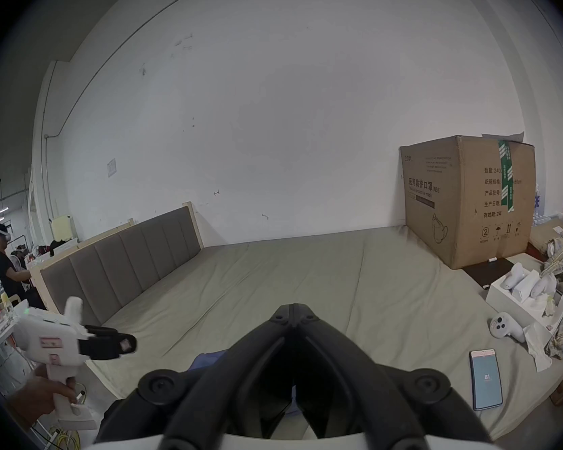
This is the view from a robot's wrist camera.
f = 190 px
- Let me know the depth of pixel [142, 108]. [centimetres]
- Looks like 127.0 cm.
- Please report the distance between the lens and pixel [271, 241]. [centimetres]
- Roughly 126.5 cm from the viewpoint.
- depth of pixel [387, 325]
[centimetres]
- That's 41.2 cm.
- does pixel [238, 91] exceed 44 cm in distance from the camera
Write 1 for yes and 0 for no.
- 1
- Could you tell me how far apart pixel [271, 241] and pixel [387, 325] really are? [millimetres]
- Roughly 934 mm in a straight line.
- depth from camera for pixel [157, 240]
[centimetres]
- I'd say 102.6 cm.
